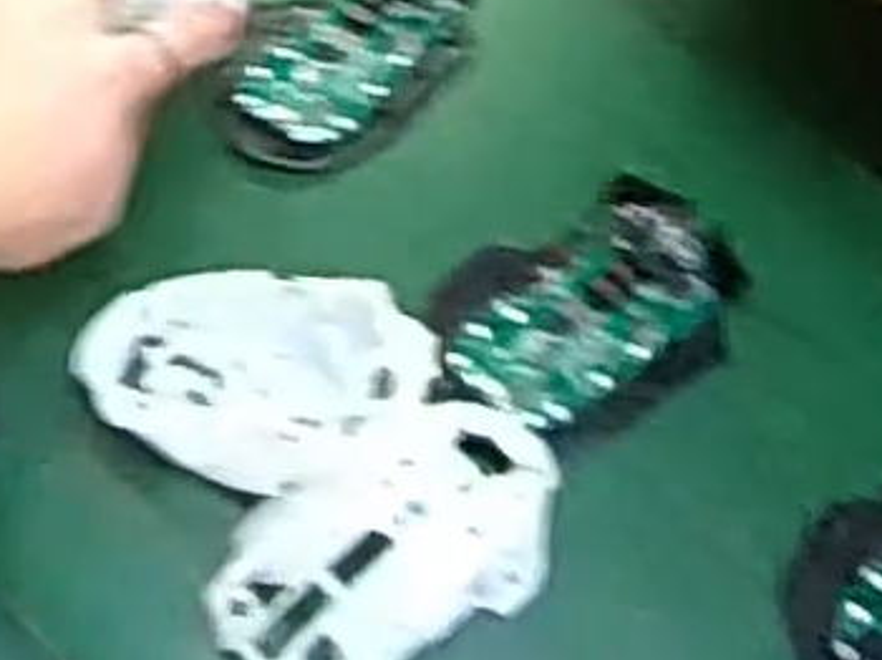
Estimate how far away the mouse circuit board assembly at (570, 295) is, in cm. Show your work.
Opposite edges: (448, 392), (730, 241)
Real span ≈ 10.6 cm
Apparent span = √((730 - 448)² + (392 - 241)²) = 320 px
Focal length ≈ 1650 px
Depth = focal length × real span / apparent span = 1650 × 10.6 / 320 = 54.7 cm
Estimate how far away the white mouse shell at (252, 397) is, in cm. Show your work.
Opposite edges: (69, 373), (439, 373)
Real span ≈ 11.7 cm
Apparent span = 439 - 69 = 370 px
Depth = focal length × real span / apparent span = 1650 × 11.7 / 370 = 52.2 cm
